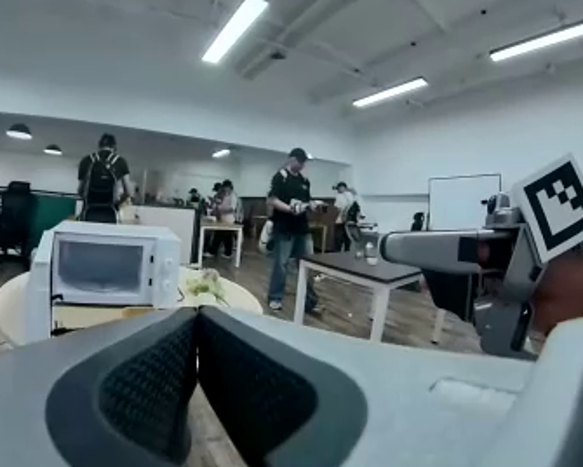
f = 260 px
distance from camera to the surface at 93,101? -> 2.62 m
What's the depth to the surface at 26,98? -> 2.03 m
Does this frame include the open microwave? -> no
